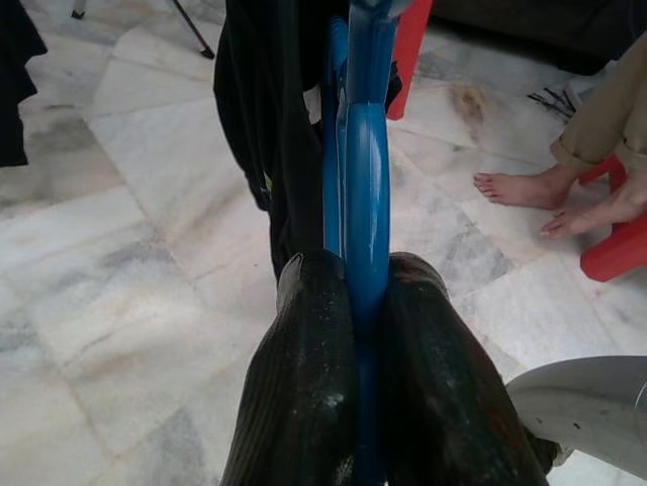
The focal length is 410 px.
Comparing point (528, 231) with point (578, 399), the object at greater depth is point (528, 231).
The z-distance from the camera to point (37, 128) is 94.9 centimeters.
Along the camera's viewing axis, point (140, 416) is 70.5 centimeters out.
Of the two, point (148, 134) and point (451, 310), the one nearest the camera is point (451, 310).
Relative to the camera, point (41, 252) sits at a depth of 81.4 centimeters.
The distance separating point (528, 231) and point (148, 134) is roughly 97.5 centimeters.
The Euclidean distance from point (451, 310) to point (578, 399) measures 35.2 centimeters.
